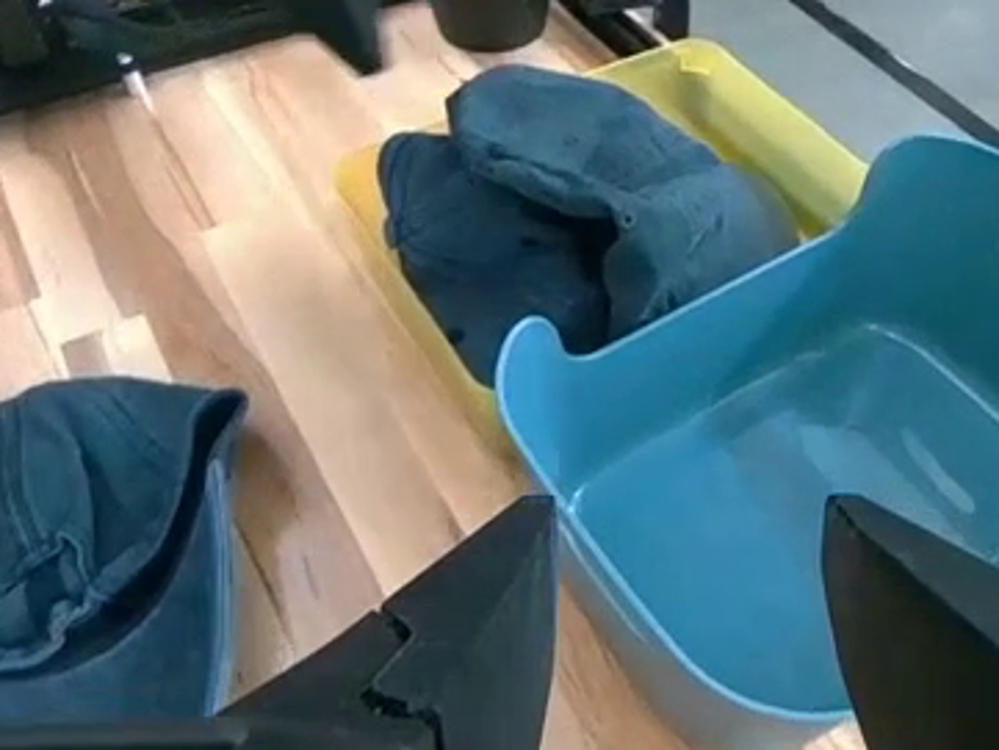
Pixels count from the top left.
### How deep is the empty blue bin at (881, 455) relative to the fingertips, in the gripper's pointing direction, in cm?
31

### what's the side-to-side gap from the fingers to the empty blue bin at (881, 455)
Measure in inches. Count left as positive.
-5

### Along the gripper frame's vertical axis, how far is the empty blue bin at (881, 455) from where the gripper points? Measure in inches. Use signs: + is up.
-6

